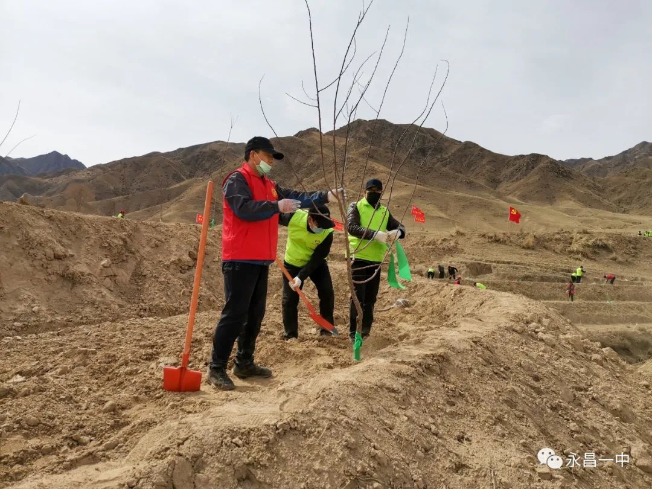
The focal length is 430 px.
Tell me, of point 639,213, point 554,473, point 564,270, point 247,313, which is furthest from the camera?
point 639,213

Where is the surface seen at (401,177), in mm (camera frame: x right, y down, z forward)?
(7730, -6868, 43781)

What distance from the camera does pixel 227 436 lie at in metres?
2.08

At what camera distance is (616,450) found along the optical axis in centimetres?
321

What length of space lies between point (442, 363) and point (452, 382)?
17 centimetres

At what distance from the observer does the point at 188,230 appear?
8.81m

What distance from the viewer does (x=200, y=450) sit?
1998 millimetres

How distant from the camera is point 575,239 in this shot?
21.0m

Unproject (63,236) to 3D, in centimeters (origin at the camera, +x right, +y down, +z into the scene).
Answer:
(-416, -12, 679)

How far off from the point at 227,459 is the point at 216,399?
72 cm

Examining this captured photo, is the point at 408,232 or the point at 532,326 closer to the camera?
the point at 532,326

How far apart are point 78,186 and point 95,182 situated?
1099 cm

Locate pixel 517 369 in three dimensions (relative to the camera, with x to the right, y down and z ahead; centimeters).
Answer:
(168, 110, 377)

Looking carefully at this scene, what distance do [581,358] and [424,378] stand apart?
8.80ft

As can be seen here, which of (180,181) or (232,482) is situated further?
(180,181)

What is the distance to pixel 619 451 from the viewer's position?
3.21 metres

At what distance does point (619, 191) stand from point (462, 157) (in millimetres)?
21065

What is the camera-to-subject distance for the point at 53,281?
6.09 m

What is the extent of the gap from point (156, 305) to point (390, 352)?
4.59 meters

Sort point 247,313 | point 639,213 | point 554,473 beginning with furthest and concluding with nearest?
point 639,213 → point 247,313 → point 554,473

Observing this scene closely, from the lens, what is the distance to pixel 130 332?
14.2 ft

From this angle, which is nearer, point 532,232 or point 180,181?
point 532,232

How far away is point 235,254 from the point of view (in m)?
3.03
